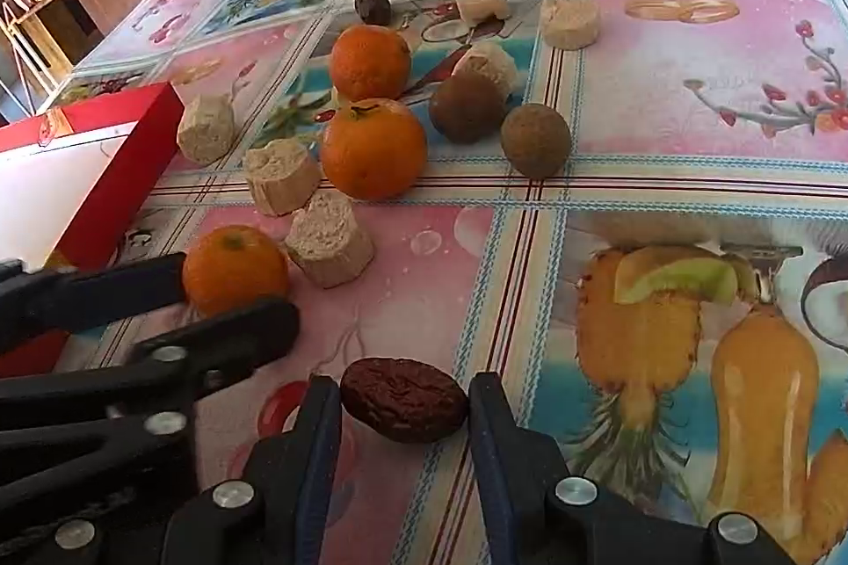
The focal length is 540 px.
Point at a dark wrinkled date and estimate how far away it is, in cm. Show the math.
Position in the image: (403, 397)
Endpoints: (399, 443), (408, 358)
Size in the image = √((408 - 399)² + (443 - 358)²) = 85 px
True size ≈ 2.0 cm
Depth = focal length × true size / size in the image = 540 × 2.0 / 85 = 12.7 cm
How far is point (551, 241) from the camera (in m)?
0.15
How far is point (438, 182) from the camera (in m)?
0.18
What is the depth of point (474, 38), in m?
0.23
